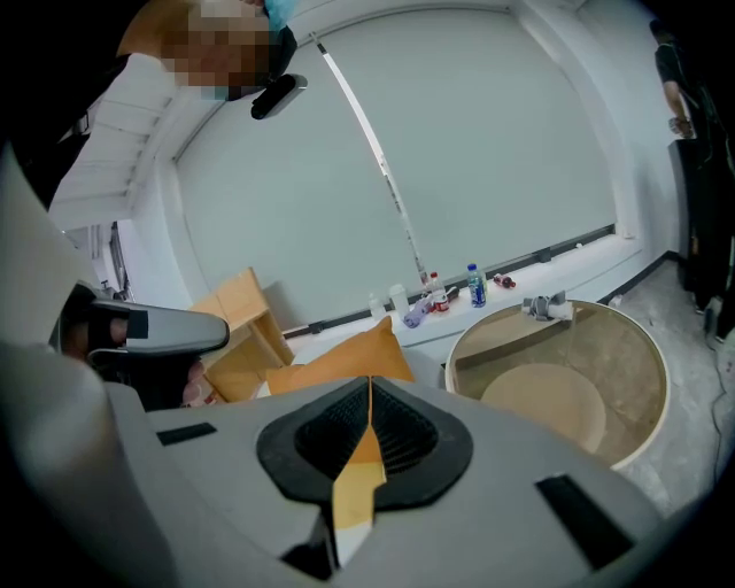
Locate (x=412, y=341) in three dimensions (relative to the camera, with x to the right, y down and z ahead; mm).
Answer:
(228, 253, 857)

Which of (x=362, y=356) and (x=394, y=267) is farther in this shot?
(x=394, y=267)

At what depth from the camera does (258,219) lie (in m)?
0.967

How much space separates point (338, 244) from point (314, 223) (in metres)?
0.189

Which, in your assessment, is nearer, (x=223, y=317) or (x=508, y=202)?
(x=508, y=202)

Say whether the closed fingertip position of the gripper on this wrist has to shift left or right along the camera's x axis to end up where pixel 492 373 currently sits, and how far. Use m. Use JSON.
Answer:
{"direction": "right", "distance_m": 0.483}

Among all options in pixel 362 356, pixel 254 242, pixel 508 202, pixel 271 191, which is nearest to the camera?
pixel 362 356

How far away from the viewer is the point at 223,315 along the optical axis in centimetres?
102.0

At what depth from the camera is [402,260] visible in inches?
36.54

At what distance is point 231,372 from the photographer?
1.185 metres

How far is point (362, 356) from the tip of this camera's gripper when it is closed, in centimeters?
34.4

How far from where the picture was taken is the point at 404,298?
909mm

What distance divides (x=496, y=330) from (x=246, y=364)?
156.7 centimetres

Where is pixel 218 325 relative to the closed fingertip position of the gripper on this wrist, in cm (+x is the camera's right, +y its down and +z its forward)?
(-11.7, -2.6, 0.9)

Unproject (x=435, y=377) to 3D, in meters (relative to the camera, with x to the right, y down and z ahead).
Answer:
(0.200, 0.252, 0.466)

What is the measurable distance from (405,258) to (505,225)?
59.6cm

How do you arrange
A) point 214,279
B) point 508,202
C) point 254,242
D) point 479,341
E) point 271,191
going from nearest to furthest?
point 479,341, point 508,202, point 271,191, point 254,242, point 214,279

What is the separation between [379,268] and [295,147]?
34.79 inches

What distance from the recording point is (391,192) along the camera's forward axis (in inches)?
32.28

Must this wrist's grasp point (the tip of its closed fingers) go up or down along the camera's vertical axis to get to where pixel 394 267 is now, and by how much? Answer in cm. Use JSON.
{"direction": "up", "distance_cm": 19.6}

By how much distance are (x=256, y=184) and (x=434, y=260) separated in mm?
1201

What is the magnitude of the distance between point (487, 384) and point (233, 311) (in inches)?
57.43

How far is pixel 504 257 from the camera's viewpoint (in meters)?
0.820

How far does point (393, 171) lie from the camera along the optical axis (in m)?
0.782

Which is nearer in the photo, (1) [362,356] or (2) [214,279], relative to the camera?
(1) [362,356]

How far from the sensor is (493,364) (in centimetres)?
53.8

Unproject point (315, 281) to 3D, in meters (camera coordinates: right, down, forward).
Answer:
(-0.332, -0.067, 1.047)
